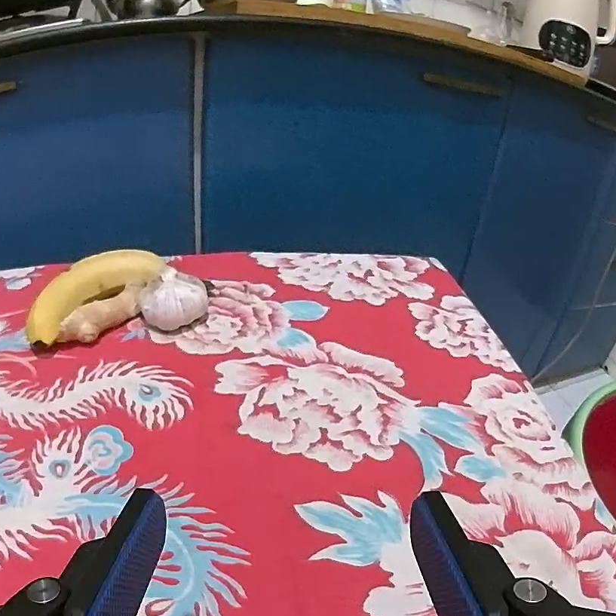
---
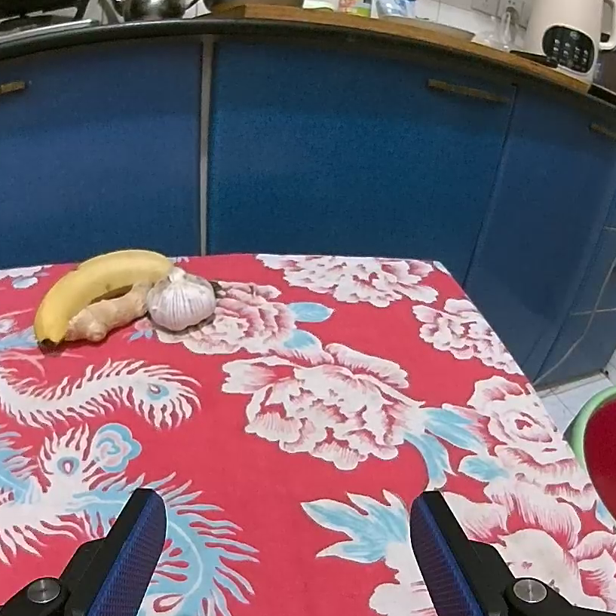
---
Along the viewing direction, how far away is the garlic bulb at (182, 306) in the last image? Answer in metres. I'd estimate 0.346 m.
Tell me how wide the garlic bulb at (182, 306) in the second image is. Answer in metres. About 0.053 m.
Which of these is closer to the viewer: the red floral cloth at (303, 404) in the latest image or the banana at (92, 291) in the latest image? The red floral cloth is in front.
